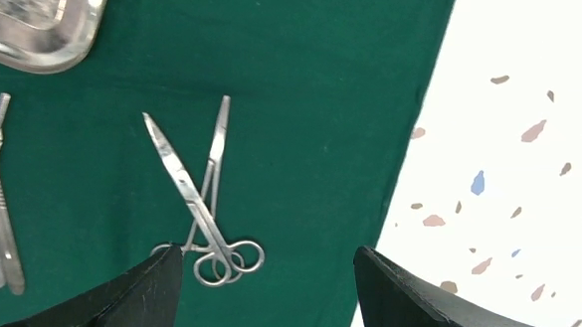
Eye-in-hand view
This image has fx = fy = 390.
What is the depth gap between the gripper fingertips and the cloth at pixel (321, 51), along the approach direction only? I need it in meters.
0.149m.
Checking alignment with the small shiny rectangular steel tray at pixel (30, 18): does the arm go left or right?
Left.
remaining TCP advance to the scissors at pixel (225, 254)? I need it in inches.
3.1in.
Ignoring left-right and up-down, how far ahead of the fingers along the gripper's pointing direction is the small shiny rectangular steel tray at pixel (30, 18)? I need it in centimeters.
13.4cm.
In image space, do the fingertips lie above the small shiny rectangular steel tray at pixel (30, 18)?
No.
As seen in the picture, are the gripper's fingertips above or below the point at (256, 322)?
Above.
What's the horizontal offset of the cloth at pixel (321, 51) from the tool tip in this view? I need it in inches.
Right: 1.3in.
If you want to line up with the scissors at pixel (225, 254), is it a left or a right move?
Left.
